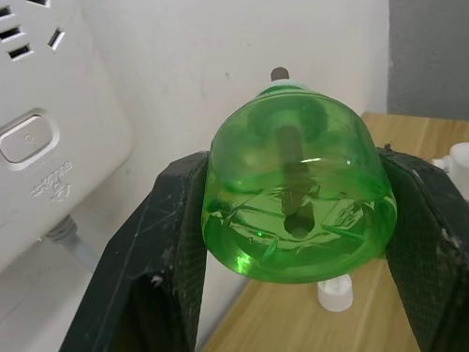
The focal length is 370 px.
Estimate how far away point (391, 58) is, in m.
0.694
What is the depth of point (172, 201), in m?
0.071
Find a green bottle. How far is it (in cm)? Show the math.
Location: (300, 211)
Edge pixels: (212, 143), (386, 245)
Apparent span = √((386 - 212)² + (245 - 143)²) = 202 px
Actual span ≈ 4.4 cm
Depth = focal length × actual span / apparent span = 370 × 4.4 / 202 = 8.1 cm
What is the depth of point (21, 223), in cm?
11.9
